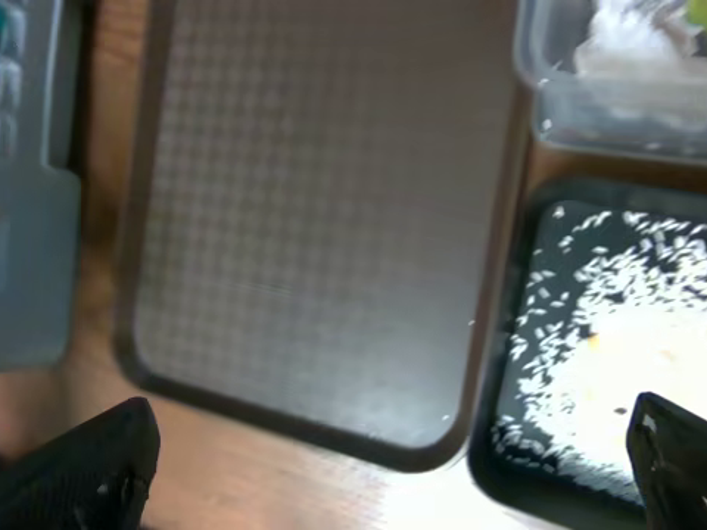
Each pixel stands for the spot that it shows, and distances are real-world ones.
The distance of point x=355, y=508 from point x=685, y=471 is about 11.6 inches.
From the viewpoint of this photo, point x=274, y=175 is 13.9 inches away.
Measured from the camera, point x=414, y=28 is 12.3 inches away.
Measured point to point, point x=414, y=28 and point x=274, y=44 are 4.1 inches apart.
The depth of point x=69, y=44 is 16.0 inches.
The distance between the camera and point x=355, y=508 comes out to 13.0 inches.
Seen from the camera, point x=257, y=195 lies at a depth of 14.1 inches.
